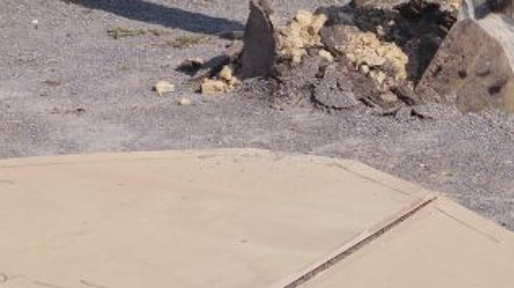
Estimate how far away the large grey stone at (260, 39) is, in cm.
989.8
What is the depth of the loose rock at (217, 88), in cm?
991.7
